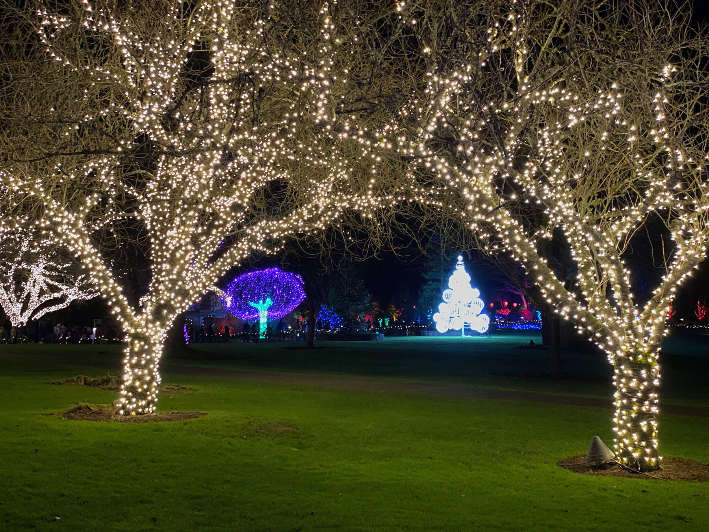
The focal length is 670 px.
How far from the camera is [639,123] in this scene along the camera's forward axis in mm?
8727

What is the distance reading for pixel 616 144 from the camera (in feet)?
30.9

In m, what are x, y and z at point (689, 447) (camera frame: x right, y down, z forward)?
(5.26, 2.85, 10.45)

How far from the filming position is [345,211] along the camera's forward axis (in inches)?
564

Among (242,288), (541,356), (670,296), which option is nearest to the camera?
(670,296)

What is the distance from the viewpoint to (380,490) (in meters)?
7.43

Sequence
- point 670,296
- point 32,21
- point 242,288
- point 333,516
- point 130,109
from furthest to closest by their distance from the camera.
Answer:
point 242,288, point 130,109, point 32,21, point 670,296, point 333,516

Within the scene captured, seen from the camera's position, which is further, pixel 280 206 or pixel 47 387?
pixel 47 387

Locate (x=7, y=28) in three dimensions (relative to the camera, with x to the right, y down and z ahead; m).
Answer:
(-6.04, -4.14, 11.59)

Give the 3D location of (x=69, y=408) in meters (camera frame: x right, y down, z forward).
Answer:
(-5.35, 2.67, 12.52)

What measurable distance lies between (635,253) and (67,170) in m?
20.3

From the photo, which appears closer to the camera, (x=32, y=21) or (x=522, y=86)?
(x=522, y=86)

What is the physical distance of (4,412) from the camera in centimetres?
1205

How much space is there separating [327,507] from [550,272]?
431 cm

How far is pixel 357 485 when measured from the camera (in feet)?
25.1

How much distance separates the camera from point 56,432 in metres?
10.0

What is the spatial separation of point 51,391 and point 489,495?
1201cm

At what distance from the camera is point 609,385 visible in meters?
21.0

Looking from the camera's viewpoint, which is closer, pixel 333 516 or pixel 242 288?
pixel 333 516

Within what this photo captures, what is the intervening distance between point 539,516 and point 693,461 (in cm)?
391

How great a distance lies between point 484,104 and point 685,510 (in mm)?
5076

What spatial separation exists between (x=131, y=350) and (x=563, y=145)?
26.7 ft

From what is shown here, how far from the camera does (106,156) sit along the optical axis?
11.2 m
